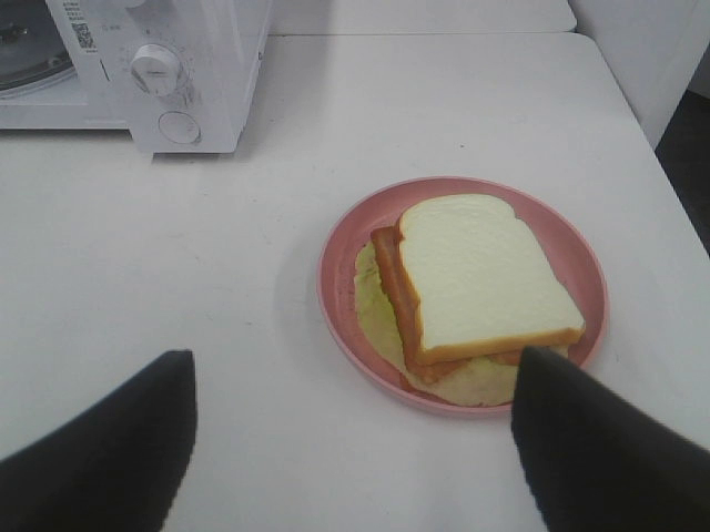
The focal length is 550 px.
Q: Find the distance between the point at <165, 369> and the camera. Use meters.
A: 0.103 m.
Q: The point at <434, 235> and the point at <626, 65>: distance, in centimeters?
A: 37.4 cm.
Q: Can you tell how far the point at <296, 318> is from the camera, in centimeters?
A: 41.8 cm.
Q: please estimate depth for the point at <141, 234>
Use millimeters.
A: 481 mm.
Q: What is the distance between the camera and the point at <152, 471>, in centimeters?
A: 9.6 cm.
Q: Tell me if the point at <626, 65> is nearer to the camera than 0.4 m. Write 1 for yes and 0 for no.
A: 0
